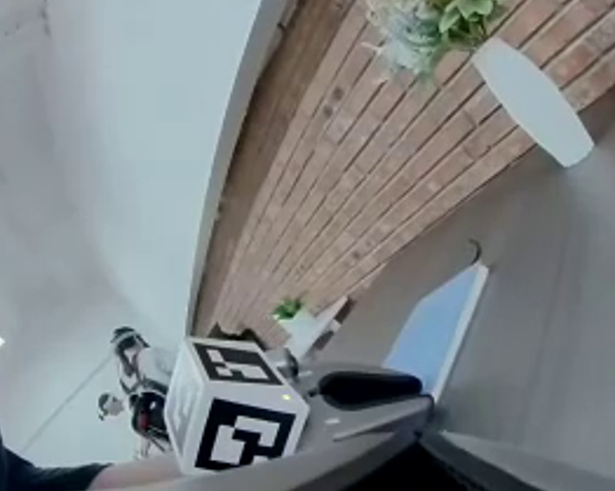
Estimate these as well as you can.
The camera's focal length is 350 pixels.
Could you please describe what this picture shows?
A tilted view shows a grey surface with plants in white pots, a flat blue and white object, and a white block with black marker patterns, with a brick wall and people in the background.
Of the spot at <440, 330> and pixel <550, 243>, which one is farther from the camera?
spot at <440, 330>
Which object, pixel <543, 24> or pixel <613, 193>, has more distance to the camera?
pixel <543, 24>
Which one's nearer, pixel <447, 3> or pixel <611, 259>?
pixel <611, 259>
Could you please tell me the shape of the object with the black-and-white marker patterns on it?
Roughly a cube
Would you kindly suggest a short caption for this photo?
Tilted view of a tabletop and brick wall
